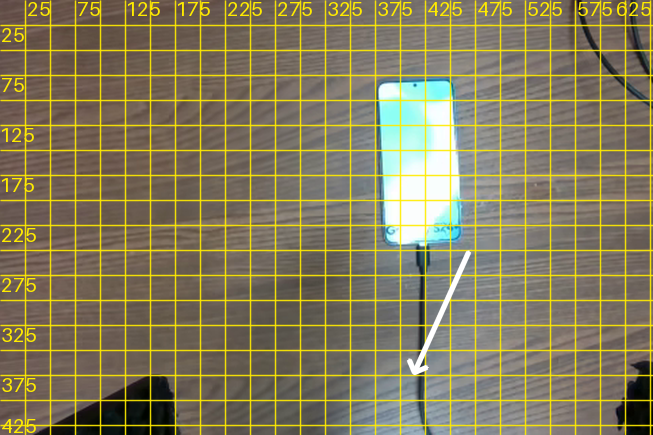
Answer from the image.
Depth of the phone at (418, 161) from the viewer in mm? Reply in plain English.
From where the picture was taken, the phone at (418, 161) is about 425 mm away.
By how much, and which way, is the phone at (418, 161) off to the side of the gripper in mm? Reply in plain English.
Seen from the wrist camera, the phone at (418, 161) is offset from the fingertips by 31 mm to the right.
